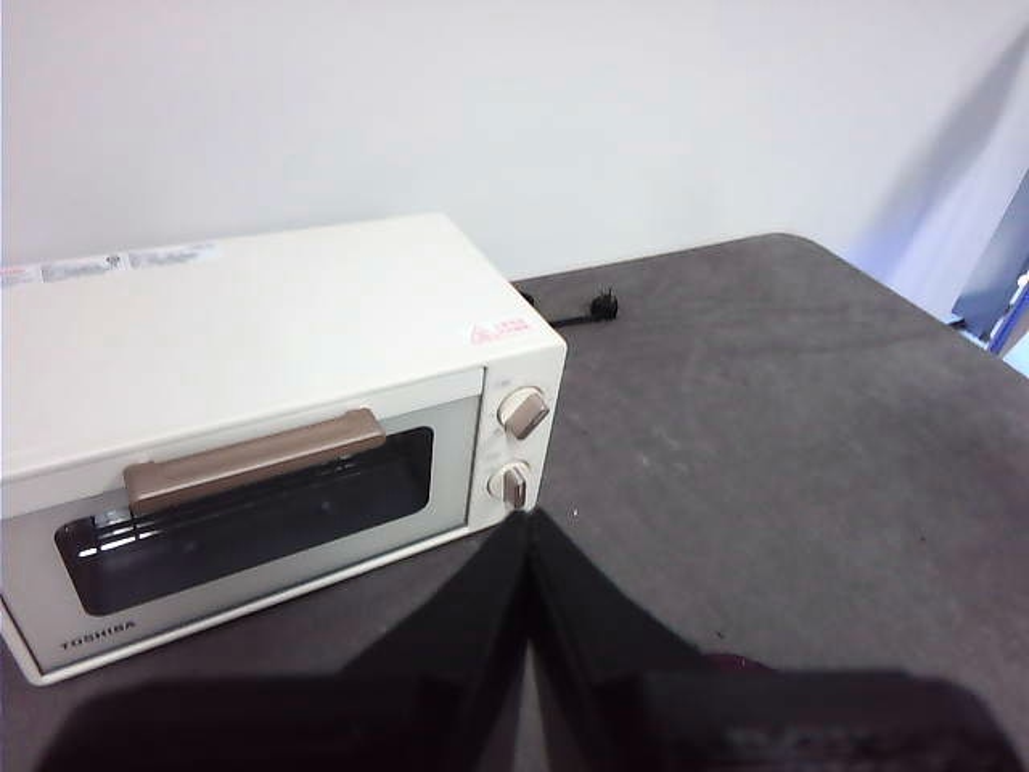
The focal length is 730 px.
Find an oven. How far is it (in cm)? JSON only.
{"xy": [272, 418], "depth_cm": 41.1}
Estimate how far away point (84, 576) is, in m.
0.418
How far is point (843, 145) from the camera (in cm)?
112.1
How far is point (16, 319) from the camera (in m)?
0.448
